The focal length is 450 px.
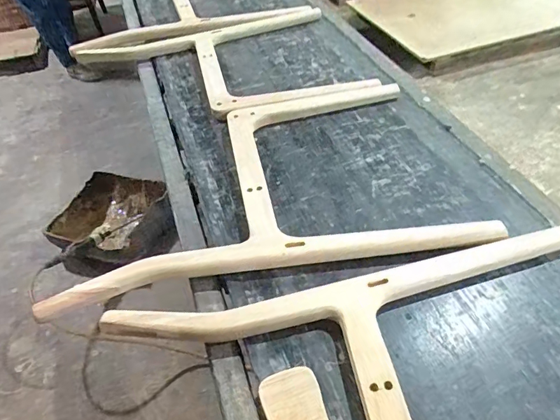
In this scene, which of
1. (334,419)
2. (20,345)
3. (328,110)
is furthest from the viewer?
(20,345)

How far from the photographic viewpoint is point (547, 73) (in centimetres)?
241.8

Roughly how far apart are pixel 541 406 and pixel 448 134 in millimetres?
597

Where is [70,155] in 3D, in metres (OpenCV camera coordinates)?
(-1.031, -0.268, 2.209)

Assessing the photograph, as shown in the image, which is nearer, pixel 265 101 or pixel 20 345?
pixel 265 101

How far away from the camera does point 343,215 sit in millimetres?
854

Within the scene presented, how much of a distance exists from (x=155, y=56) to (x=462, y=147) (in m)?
0.96

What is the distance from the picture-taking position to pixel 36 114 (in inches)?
92.32

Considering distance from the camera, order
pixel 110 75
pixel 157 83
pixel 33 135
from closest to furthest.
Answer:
pixel 157 83 → pixel 33 135 → pixel 110 75

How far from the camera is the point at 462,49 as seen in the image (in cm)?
252.3

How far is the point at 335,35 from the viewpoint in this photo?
138.0cm

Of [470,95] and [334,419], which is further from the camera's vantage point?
[470,95]

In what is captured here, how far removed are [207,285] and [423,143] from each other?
0.56 metres

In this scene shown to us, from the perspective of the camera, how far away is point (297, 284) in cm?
74.0

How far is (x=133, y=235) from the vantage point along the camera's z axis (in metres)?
1.72

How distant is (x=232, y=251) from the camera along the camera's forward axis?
0.77 meters

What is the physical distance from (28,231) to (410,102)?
1546 mm

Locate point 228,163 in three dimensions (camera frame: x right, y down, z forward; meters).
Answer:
(-0.114, -0.101, 0.982)

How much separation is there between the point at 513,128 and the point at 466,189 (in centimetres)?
152.6

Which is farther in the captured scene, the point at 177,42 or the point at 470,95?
the point at 470,95

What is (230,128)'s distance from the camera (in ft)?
3.50

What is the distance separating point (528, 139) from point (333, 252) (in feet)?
5.63

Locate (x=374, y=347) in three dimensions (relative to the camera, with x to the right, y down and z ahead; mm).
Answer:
(131, 191, 622)
